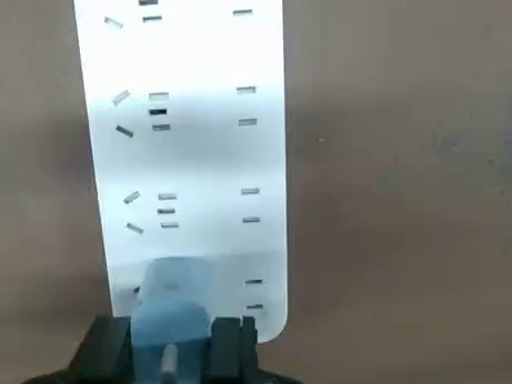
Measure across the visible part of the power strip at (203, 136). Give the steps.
True size ≈ 8.0 cm
Edge pixels: (90, 139), (284, 135)
Size in pixels = √((284 - 90)² + (139 - 135)²) = 194 px
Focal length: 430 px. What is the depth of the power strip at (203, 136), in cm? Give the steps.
Depth = focal length · true size / size in pixels = 430 · 8.0 / 194 = 17.7 cm
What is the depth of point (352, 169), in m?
0.20
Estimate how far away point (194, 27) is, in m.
0.17
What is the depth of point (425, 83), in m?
0.19
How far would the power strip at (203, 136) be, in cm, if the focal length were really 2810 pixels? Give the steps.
Depth = focal length · true size / size in pixels = 2810 · 8.0 / 194 = 115.9 cm
